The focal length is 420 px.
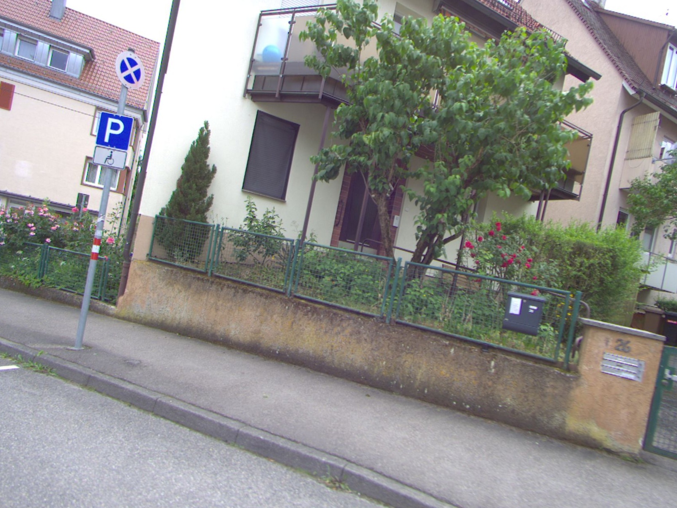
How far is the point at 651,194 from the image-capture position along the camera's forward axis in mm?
11971

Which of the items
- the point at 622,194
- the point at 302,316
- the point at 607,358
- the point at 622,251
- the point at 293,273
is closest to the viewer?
the point at 607,358

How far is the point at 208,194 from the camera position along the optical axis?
25.1 ft

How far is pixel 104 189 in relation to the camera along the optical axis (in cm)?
2591

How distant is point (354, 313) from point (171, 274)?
3189mm

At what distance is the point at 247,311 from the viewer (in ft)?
19.7

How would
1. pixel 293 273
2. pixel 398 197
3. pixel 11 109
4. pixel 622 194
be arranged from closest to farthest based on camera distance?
pixel 293 273, pixel 398 197, pixel 622 194, pixel 11 109

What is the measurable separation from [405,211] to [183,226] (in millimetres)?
4766

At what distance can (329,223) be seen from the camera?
8663 millimetres

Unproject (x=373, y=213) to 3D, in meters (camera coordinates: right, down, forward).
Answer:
(0.79, -0.88, 9.42)

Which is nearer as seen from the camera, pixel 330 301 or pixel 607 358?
pixel 607 358

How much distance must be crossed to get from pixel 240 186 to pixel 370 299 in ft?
11.3

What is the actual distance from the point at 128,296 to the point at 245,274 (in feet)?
7.07

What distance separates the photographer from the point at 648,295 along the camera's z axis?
16085 mm

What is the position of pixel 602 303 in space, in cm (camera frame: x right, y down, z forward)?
(533, 97, 832)

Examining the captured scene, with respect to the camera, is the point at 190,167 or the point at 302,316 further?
the point at 190,167

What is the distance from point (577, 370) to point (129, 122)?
590 cm

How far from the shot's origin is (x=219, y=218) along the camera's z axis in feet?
25.4

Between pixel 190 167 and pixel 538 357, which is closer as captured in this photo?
pixel 538 357

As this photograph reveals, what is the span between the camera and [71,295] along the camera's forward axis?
7972mm

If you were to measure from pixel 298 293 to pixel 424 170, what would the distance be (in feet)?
7.68

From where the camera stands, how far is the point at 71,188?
82.3 ft

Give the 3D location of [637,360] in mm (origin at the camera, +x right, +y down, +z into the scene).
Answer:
(2920, 994, 3999)
